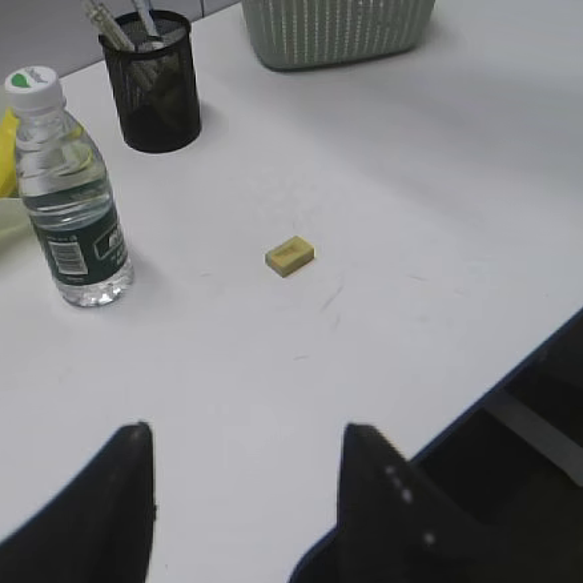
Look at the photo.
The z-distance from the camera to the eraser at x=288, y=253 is 494 millimetres.
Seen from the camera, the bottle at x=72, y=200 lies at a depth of 419 millimetres.
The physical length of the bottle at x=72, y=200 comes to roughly 170 millimetres.
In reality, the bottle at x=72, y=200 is 58 millimetres wide.
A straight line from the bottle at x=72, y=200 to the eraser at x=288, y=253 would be 166 millimetres long.
